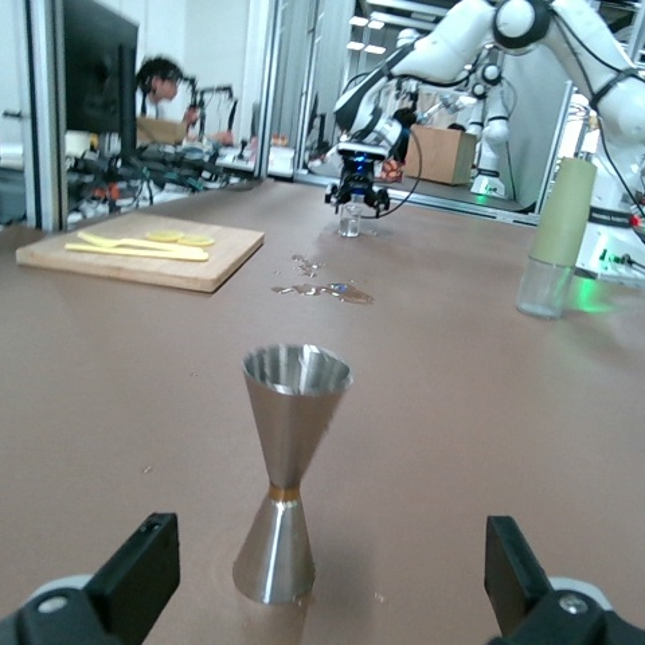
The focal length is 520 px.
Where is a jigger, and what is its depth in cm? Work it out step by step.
Pixel: (284, 484)
Opposite edges: (285, 603), (298, 345)
Apparent span = √((298 - 285)² + (603 - 345)²) = 258 px
True span ≈ 12.4 cm
Depth = focal length · true span / apparent span = 520 · 12.4 / 258 = 25.0 cm
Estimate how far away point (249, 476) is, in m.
0.329
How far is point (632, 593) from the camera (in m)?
0.288
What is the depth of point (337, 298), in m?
0.706
